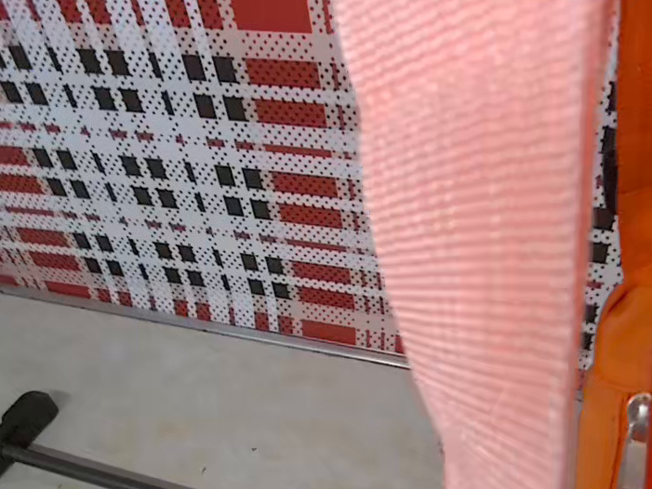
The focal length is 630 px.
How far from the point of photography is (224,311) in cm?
77.7

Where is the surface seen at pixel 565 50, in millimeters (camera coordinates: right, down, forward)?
(23, -17, 61)

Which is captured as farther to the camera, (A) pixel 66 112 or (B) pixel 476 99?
(A) pixel 66 112

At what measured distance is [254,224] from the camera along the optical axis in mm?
679

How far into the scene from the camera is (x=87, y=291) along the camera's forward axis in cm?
84.4

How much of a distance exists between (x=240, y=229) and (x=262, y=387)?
15.9 cm

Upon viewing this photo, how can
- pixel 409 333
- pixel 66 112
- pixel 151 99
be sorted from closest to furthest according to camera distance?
pixel 409 333
pixel 151 99
pixel 66 112

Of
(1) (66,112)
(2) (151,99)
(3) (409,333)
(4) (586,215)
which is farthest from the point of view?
(1) (66,112)

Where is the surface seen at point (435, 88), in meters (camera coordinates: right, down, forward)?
(0.013, -0.017, 0.076)

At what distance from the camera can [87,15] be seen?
61.4 centimetres

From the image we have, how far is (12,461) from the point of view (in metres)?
0.607

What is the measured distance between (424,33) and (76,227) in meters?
0.767

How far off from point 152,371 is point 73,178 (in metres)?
0.216

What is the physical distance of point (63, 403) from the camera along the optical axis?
667mm

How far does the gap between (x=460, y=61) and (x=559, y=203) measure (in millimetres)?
19

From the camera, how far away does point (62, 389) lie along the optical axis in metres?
0.685

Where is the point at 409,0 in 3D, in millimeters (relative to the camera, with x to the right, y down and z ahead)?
(11, -26, 77)

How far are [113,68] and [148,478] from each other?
354 millimetres

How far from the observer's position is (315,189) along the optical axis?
62.3 cm

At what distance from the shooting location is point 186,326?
0.763 m

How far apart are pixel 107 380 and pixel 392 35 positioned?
2.199ft

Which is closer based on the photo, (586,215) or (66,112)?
(586,215)
